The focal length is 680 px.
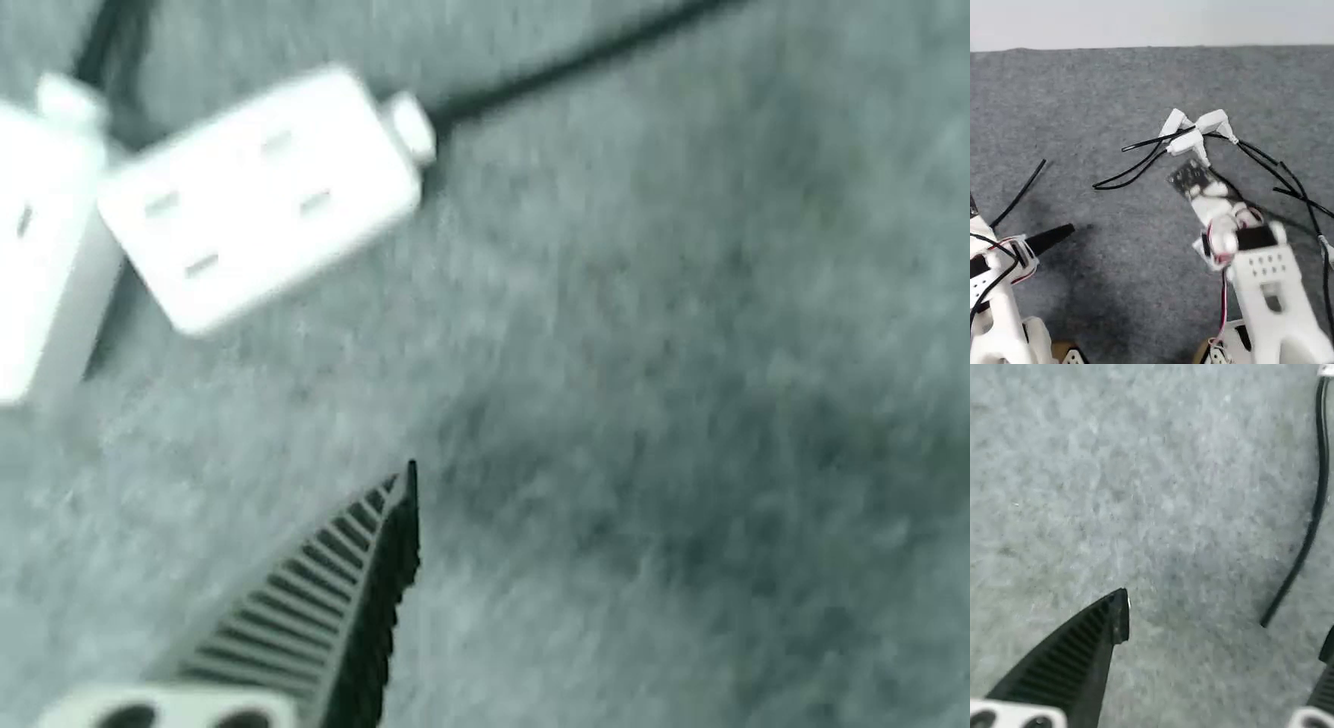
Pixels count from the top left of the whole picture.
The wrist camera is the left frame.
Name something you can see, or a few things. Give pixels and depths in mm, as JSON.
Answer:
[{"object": "white outlet sockets", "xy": [266, 199], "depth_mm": 116}]

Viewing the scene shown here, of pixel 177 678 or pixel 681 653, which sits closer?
pixel 177 678

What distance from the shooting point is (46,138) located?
0.378ft

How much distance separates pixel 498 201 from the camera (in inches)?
5.45

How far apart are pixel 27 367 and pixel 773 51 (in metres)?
0.15

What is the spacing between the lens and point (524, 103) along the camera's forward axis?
0.14m

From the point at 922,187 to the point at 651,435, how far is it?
77 millimetres

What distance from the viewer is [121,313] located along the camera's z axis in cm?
13.6

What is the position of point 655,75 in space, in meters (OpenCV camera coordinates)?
(0.035, -0.059, 0.139)

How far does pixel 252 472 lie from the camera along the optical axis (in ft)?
0.46

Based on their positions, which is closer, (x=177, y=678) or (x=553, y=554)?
(x=177, y=678)

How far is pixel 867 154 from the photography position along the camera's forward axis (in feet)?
0.47

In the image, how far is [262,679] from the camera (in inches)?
3.02

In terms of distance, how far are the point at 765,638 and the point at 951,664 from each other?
4.4cm

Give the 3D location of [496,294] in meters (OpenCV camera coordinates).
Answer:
(0.003, -0.015, 0.140)

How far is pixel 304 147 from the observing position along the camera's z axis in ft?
0.38

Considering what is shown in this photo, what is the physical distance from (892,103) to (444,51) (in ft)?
0.30
